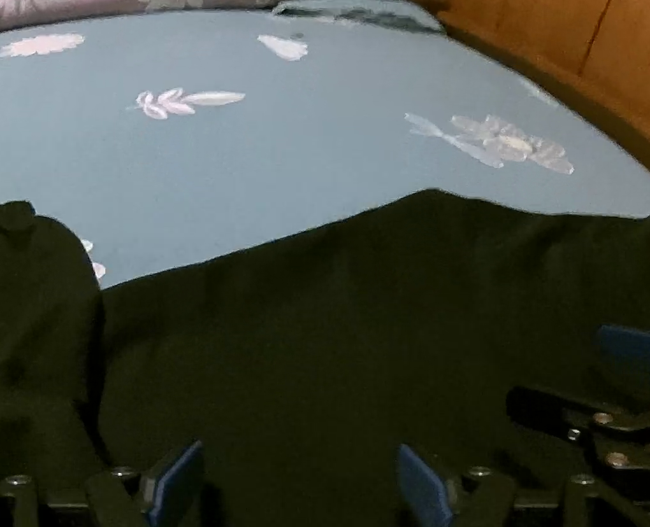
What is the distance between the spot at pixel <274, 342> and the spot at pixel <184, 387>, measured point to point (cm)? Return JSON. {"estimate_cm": 5.1}
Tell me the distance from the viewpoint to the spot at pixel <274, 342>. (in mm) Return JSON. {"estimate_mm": 230}
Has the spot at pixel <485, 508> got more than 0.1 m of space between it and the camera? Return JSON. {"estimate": false}
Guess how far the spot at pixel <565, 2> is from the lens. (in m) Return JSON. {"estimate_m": 0.785}
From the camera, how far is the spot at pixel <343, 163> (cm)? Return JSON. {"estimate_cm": 40.9}
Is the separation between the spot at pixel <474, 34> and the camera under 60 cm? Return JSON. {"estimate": false}
